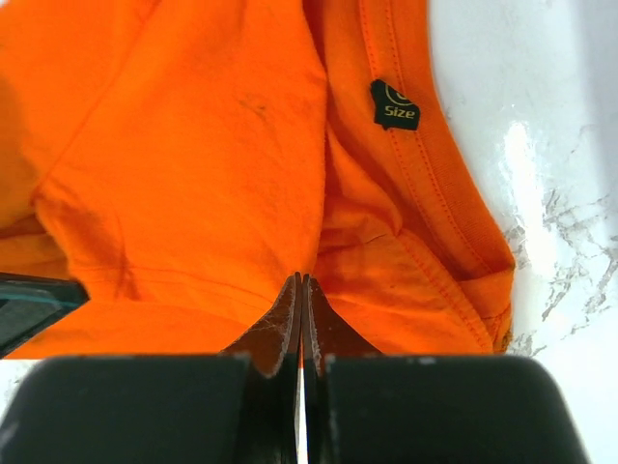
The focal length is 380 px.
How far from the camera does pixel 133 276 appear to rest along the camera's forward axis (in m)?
0.217

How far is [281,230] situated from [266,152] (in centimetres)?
3.5

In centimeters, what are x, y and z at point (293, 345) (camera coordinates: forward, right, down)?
(8.3, -0.3, 2.5)

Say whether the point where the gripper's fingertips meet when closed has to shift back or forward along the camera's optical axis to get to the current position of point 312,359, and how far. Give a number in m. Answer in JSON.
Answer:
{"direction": "back", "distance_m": 0.075}

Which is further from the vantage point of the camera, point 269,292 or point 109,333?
point 109,333

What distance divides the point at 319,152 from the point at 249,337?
0.088m

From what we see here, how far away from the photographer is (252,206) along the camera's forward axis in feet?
0.563

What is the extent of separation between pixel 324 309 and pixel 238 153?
3.56 inches

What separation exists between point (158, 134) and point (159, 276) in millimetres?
79

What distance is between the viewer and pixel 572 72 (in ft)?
0.404

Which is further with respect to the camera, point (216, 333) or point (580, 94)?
point (216, 333)

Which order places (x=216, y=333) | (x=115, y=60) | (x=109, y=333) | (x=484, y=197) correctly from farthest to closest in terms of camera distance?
(x=109, y=333)
(x=216, y=333)
(x=115, y=60)
(x=484, y=197)

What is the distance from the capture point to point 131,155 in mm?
188

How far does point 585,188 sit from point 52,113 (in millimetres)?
247

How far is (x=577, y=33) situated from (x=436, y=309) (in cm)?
10.4

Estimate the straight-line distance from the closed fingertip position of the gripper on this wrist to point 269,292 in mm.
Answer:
37

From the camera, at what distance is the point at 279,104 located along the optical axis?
155mm

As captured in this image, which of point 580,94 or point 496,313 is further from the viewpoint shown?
point 496,313

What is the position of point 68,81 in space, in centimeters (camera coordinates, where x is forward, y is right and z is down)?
(18.7, -12.0, -7.6)

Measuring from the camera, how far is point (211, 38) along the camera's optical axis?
0.481 ft

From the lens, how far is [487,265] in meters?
0.146

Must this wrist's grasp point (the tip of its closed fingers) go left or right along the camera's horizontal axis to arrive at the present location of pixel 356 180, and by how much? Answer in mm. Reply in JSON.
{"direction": "right", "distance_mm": 22}

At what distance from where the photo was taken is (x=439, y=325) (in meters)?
0.152

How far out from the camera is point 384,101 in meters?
0.132

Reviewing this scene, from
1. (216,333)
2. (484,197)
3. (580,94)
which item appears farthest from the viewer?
(216,333)

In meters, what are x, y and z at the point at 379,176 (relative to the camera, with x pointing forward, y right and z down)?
(0.150, 0.029, -0.022)

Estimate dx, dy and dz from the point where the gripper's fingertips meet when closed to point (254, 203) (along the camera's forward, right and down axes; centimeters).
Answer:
(2.2, -2.2, -3.4)
